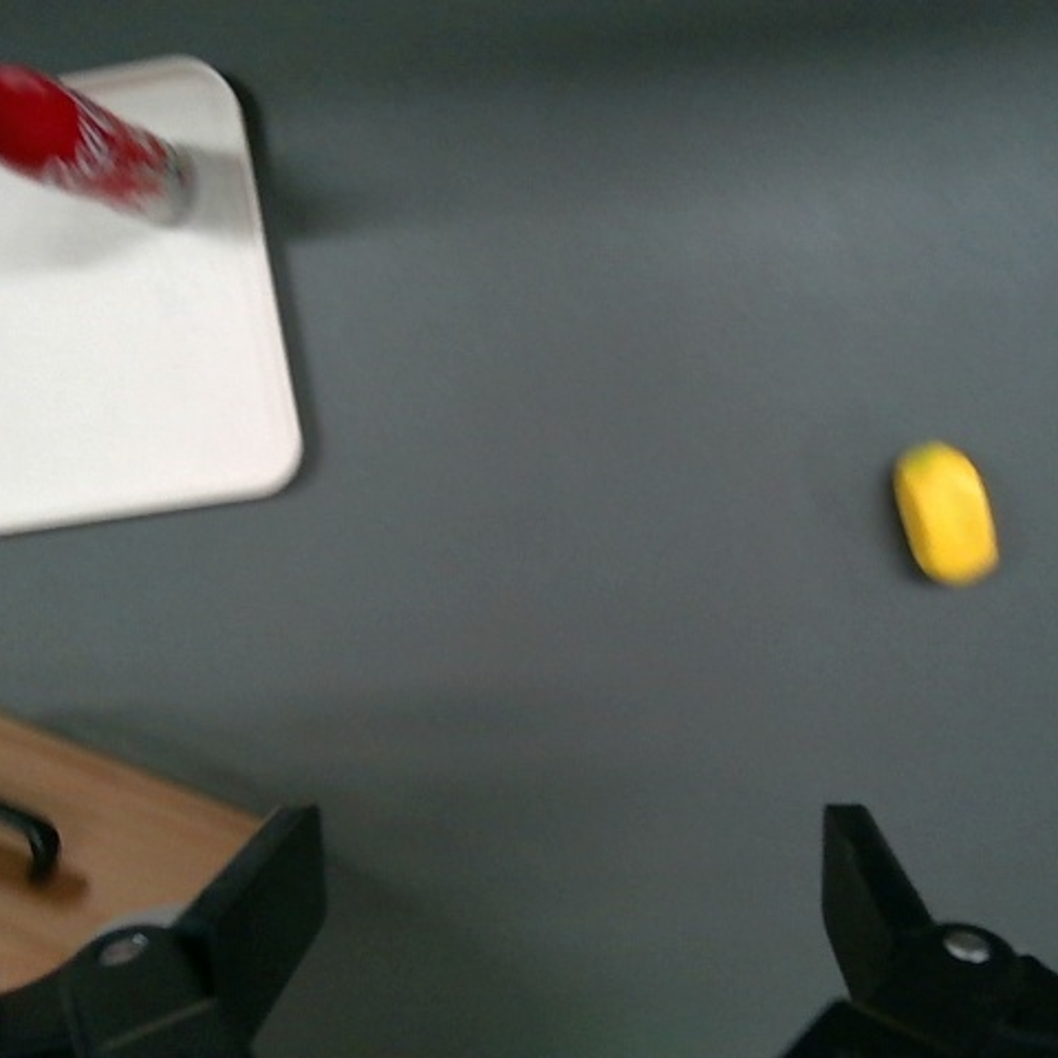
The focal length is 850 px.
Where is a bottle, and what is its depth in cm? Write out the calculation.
Position in the image: (29, 122)
Opposite edges: (18, 173), (62, 86)
Size in pixels = √((62 − 18)² + (173 − 86)²) = 97 px
Actual size ≈ 4.8 cm
Distance = focal length × actual size / size in pixels = 850 × 4.8 / 97 = 42.1 cm
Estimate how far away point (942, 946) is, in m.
0.09
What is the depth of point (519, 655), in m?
0.55
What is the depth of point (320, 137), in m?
0.52
